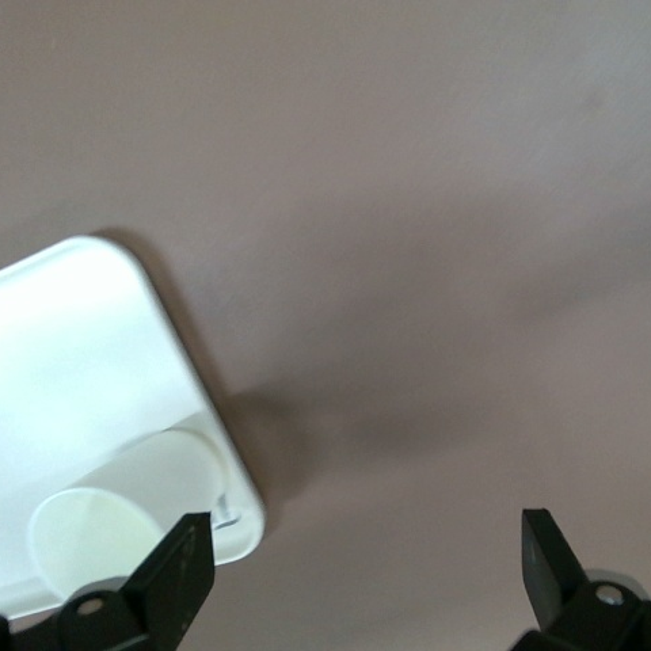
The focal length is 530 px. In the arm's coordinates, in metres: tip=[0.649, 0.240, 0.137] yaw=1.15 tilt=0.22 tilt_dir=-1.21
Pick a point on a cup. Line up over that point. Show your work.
Cup: at (98, 528)
Where the gripper would land: (418, 369)
Error right in the picture ≈ -0.148 m
Error up in the picture ≈ -0.059 m
Picture right, in the arm's axes = (cos(yaw), sin(yaw)) = (cos(1.15), sin(1.15)) = (0.408, 0.913)
Picture up, in the arm's axes = (-sin(yaw), cos(yaw)) = (-0.913, 0.408)
Move = error right · picture right + error up · picture up = -0.148 · (0.408, 0.913) + (-0.059) · (-0.913, 0.408) = (-0.007, -0.159) m
New position = tip + move = (0.649, 0.240) + (-0.007, -0.159) = (0.642, 0.081) m
Distance to move = √((-0.007)² + (-0.159)²) = 0.159 m
Lined up to begin with (within 0.02 m)? 0.159 ≥ 0.02, so no
